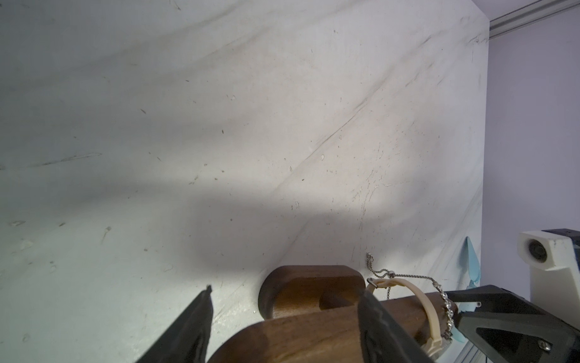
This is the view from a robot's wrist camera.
**what's the real distance the spot at pixel (408, 224) to the spot at pixel (251, 94)**
29.4 cm

**Depth to the spot at pixel (87, 11), please.**
11.6 cm

**What's the range from the camera to the spot at pixel (251, 94)?**
17.3 cm

